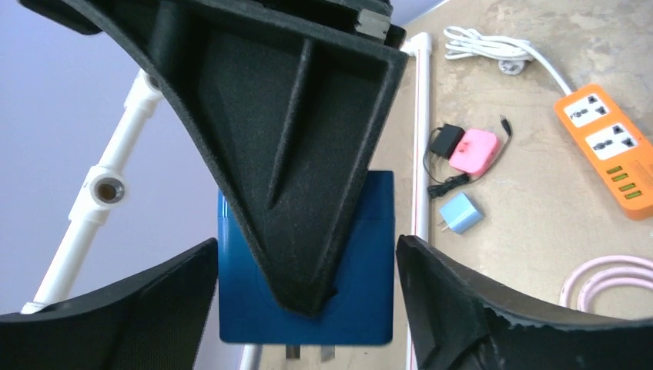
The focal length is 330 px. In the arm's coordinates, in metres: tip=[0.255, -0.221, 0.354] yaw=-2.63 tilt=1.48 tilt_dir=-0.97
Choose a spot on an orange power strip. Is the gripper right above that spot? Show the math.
Orange power strip: pixel (615, 146)
Where the gripper would land: (557, 338)
Offset right in the picture ≈ 0.124 m
Offset up in the picture ≈ 0.167 m
Picture right, in the arm's axes = (cos(yaw), sin(yaw)) = (cos(-2.63), sin(-2.63)) = (-0.872, -0.490)
Picture up, in the arm's axes = (-sin(yaw), cos(yaw)) = (0.490, -0.872)
Move = offset right * picture right + offset up * picture up = 0.124 * (-0.872, -0.490) + 0.167 * (0.490, -0.872) = (-0.026, -0.206) m
New position = tip + move = (0.255, -0.221) + (-0.026, -0.206) = (0.229, -0.427) m
Distance to move = sqrt((-0.026)^2 + (-0.206)^2) = 0.208 m
Lined up (within 0.02 m)? 0.208 >= 0.02, so no
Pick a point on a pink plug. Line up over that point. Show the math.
Pink plug: pixel (477, 148)
Where the gripper would land: (557, 338)
Offset right in the picture ≈ -0.011 m
Offset up in the picture ≈ 0.254 m
Picture right, in the arm's axes = (cos(yaw), sin(yaw)) = (cos(-2.63), sin(-2.63)) = (-0.872, -0.490)
Picture up, in the arm's axes = (-sin(yaw), cos(yaw)) = (0.490, -0.872)
Move = offset right * picture right + offset up * picture up = -0.011 * (-0.872, -0.490) + 0.254 * (0.490, -0.872) = (0.134, -0.216) m
New position = tip + move = (0.255, -0.221) + (0.134, -0.216) = (0.389, -0.437) m
Distance to move = sqrt(0.134^2 + (-0.216)^2) = 0.254 m
Already lined up (within 0.02 m)? 0.254 >= 0.02, so no
